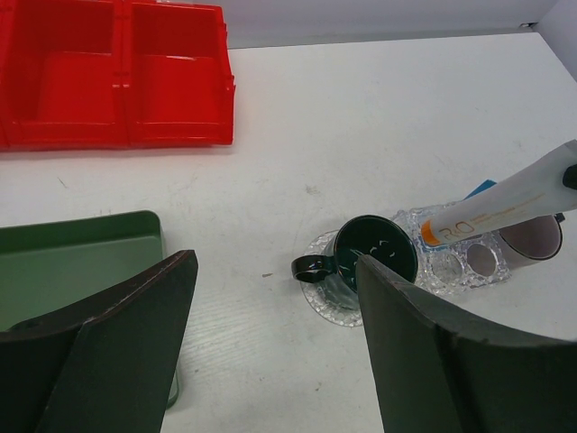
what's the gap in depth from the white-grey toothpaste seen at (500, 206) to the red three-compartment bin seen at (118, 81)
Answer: 105 mm
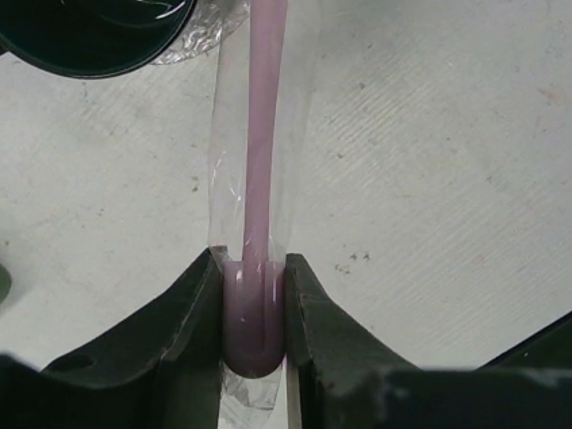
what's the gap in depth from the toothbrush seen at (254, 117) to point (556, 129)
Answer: 147 mm
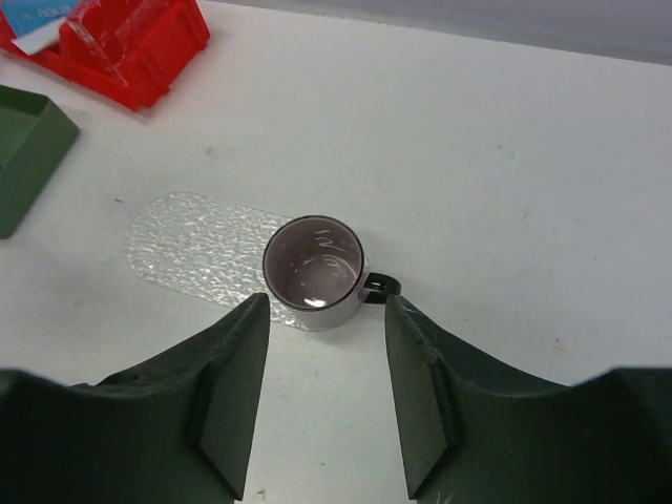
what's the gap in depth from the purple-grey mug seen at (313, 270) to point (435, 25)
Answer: 141 mm
